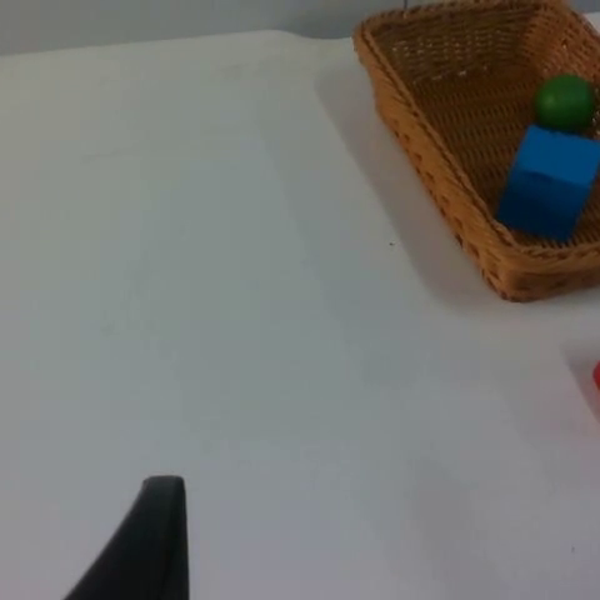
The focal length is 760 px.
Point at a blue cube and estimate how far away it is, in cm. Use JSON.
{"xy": [554, 169], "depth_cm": 49.7}
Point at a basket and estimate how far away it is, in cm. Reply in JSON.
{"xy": [456, 69], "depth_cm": 66.4}
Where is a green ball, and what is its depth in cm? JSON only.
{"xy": [565, 96], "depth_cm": 58.2}
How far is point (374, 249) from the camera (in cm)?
55.3
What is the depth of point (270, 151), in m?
0.630
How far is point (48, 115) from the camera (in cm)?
67.3
